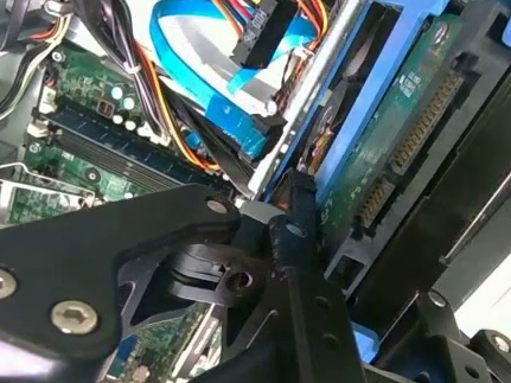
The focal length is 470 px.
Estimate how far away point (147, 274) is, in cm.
9.1
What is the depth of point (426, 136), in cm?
11.3
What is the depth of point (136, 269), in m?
0.09
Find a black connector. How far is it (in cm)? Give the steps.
Position in the image: (254, 52)
Edges: (249, 22), (281, 40)
Apparent size = √((281 − 249)² + (40 − 22)²) = 37 px
Physical size ≈ 1.2 cm
Depth = focal length × physical size ÷ apparent size = 470 × 1.2 ÷ 37 = 15.2 cm
